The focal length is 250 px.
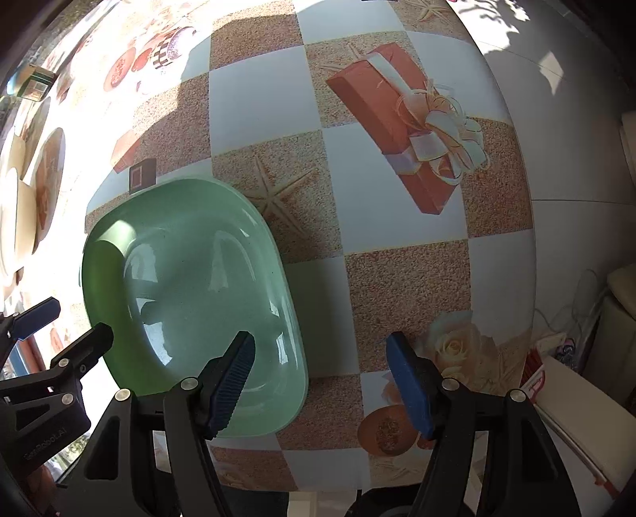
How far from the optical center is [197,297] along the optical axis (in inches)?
5.99

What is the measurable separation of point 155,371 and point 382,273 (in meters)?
0.19

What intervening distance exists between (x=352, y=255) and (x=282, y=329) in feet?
0.21

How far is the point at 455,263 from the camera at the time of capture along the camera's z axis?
0.14 metres

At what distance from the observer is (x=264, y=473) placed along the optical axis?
0.18 meters

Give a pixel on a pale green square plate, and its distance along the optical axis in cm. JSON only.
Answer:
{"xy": [191, 286], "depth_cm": 15.1}

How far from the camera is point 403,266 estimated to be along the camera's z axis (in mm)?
138

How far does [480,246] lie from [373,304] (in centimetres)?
7.9

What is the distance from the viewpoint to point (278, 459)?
0.17 metres

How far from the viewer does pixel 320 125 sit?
0.425 ft

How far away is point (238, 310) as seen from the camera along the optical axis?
0.15 metres

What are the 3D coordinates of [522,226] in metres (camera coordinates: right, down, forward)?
(0.141, -0.031, 0.126)

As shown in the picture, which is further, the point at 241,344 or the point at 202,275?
the point at 202,275

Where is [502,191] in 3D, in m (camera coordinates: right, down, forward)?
(0.122, -0.053, 0.124)

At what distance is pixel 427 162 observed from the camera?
0.417ft

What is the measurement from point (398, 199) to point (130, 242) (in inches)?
7.65

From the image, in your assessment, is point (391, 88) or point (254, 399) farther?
point (254, 399)
